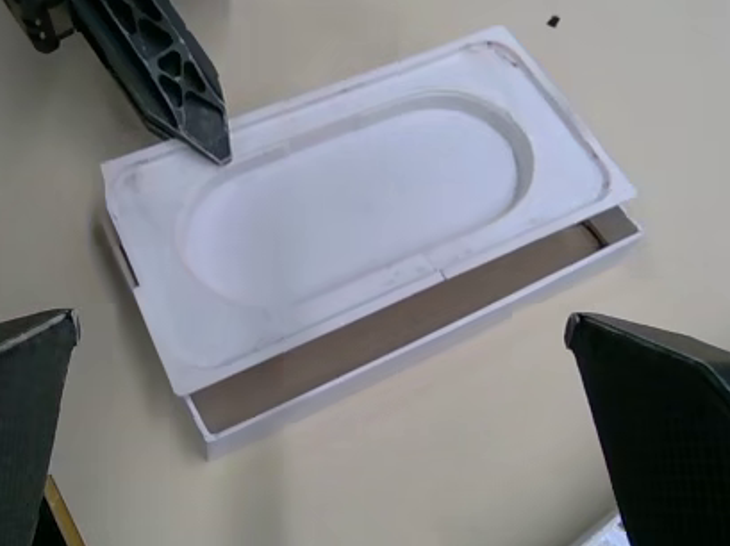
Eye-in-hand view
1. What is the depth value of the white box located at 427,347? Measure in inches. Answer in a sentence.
The image puts the white box located at 427,347 at a depth of 9.4 inches.
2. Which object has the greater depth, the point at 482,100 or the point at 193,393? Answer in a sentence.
Checking the point at 482,100 against the point at 193,393, the farther from the camera turns out to be the point at 482,100.
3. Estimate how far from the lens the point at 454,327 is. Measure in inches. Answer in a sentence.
Seen from the camera, the point at 454,327 lies at a depth of 9.4 inches.
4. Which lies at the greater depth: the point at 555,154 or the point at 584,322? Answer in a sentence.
Comparing the point at 584,322 and the point at 555,154, the more distant object is the point at 555,154.
